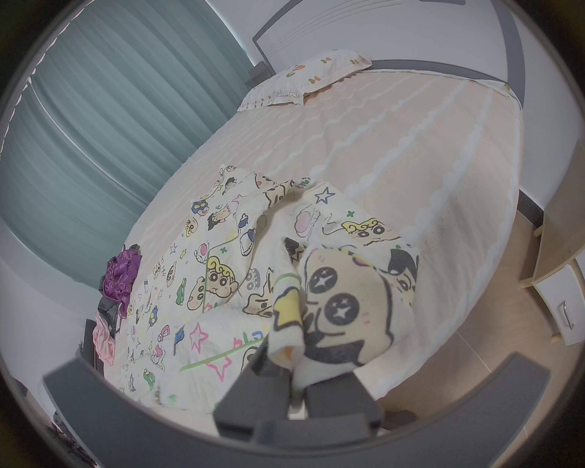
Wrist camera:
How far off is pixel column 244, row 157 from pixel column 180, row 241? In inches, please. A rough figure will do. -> 10 inches
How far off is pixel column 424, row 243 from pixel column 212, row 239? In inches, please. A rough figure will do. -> 11 inches
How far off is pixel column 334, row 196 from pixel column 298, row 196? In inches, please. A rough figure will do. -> 2 inches
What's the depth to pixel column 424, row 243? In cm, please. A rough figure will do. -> 11 centimetres
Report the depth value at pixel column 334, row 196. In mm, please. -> 168 millimetres
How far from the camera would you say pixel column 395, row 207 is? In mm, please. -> 135 millimetres
